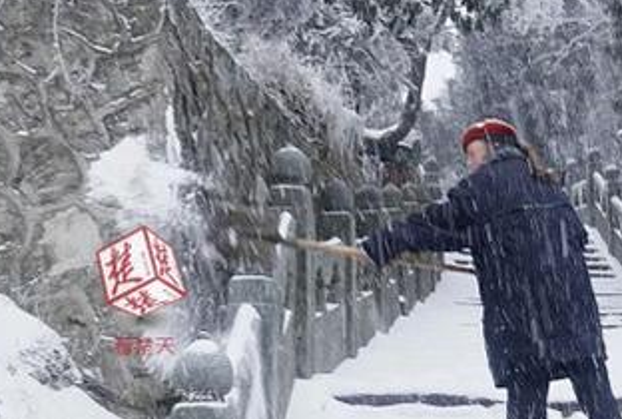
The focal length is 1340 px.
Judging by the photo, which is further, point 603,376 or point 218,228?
point 218,228

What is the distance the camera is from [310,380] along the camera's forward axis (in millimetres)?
7901

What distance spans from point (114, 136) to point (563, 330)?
10.5 feet

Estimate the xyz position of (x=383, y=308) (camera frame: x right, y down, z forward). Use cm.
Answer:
(59, 81, 1110)

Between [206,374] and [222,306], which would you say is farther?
[222,306]

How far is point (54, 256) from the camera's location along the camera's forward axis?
778cm

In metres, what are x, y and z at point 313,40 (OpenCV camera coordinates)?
(0.03, -1.61, 12.76)

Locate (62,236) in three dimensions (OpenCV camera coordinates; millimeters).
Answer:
(-1454, 159, 7782)

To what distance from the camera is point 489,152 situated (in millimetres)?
6174

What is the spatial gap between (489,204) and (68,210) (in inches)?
113

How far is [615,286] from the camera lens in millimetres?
16369

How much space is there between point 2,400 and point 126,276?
43.9 inches

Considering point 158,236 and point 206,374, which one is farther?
point 158,236

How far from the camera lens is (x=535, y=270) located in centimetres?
591

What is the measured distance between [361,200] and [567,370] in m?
5.74

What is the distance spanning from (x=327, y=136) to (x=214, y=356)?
9.04 m

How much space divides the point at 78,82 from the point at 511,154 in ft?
9.95

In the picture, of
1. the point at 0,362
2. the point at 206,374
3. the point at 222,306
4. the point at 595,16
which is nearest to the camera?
the point at 206,374

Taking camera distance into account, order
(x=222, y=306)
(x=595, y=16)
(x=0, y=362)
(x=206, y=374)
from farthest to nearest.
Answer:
1. (x=595, y=16)
2. (x=222, y=306)
3. (x=0, y=362)
4. (x=206, y=374)

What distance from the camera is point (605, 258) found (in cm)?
2040

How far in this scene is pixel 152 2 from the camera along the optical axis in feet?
26.4

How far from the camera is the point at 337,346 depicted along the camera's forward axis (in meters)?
8.81

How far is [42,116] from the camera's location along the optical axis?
798 centimetres
